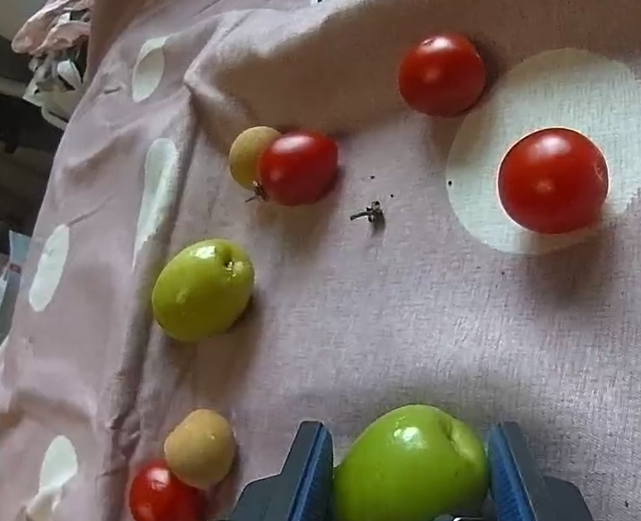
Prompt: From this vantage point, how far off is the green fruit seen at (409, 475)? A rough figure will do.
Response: 10 cm.

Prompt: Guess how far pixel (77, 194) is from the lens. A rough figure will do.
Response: 39 cm.

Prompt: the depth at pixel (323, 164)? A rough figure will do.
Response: 19 cm.

